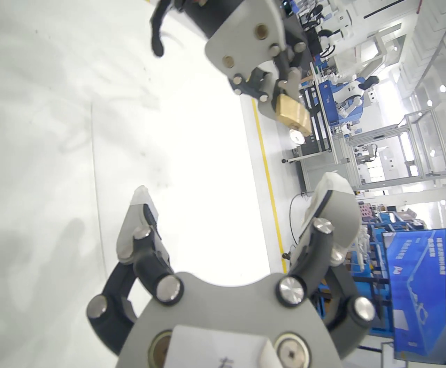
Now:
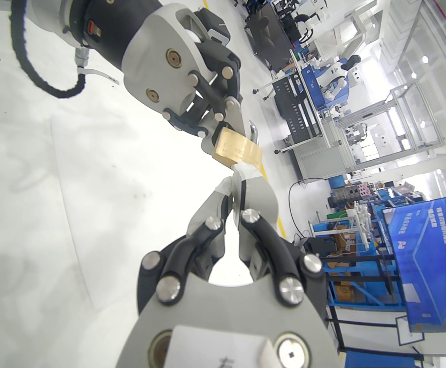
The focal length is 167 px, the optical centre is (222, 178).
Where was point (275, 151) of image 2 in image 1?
[282, 160]
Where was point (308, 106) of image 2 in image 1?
[321, 120]
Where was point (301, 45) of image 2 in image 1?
[321, 59]
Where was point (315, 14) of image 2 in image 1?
[339, 31]
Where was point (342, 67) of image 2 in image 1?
[359, 86]
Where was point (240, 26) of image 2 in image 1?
hidden
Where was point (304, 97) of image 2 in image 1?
[318, 111]
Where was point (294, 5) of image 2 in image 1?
[320, 19]
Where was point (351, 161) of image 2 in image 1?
[357, 180]
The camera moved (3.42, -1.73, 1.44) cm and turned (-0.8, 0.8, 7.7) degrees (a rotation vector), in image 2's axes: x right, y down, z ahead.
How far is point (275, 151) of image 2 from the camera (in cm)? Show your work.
Same point in image 1: (282, 160)
Lens distortion: small
With the camera's turn undone = (282, 160) rotated by (0.8, -0.8, -7.7) degrees = (276, 150)
Parallax in x = 276 − 275 = 1 px, too small to triangulate
Depth by eye ≈ 277.4 cm
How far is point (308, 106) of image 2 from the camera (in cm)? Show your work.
Same point in image 1: (321, 120)
Lens distortion: small
With the camera's turn undone = (321, 120) rotated by (0.8, -0.8, -7.7) degrees = (310, 105)
Parallax in x = 310 − 308 = 2 px, too small to triangulate
Depth by eye ≈ 257.1 cm
